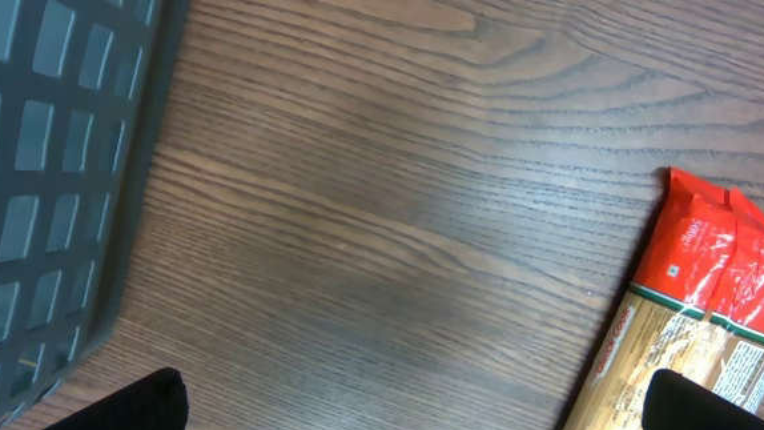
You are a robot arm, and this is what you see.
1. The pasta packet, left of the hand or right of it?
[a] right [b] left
[a]
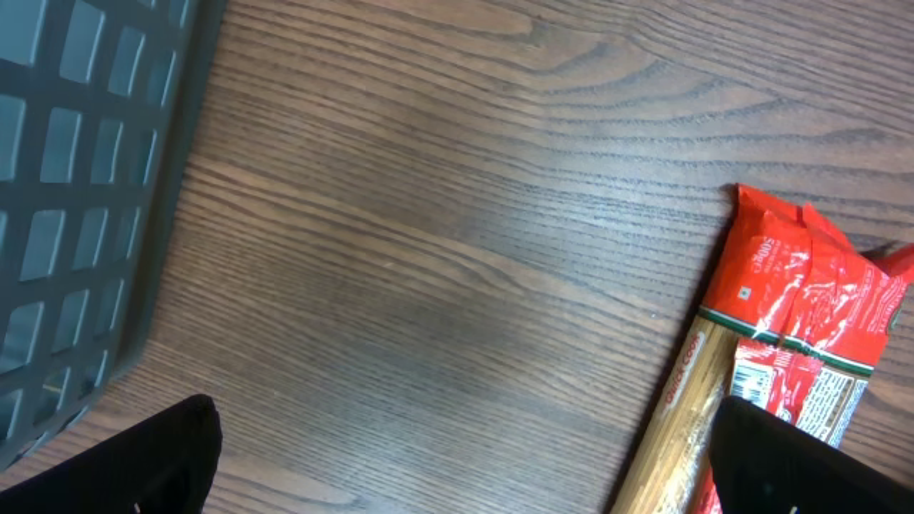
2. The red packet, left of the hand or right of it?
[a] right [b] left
[a]
